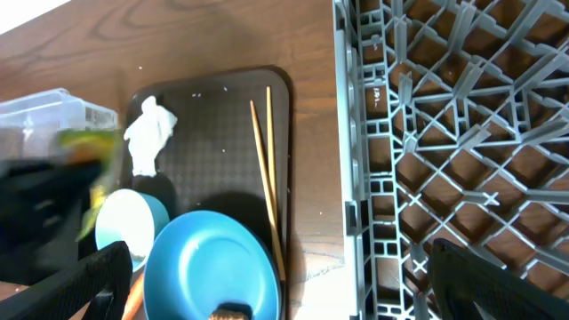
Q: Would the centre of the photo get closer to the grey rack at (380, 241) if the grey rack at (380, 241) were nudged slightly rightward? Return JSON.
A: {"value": "no"}
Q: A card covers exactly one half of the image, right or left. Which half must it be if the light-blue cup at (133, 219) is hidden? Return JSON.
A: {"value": "left"}
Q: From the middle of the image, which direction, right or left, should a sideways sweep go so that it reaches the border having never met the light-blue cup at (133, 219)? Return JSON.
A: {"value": "right"}
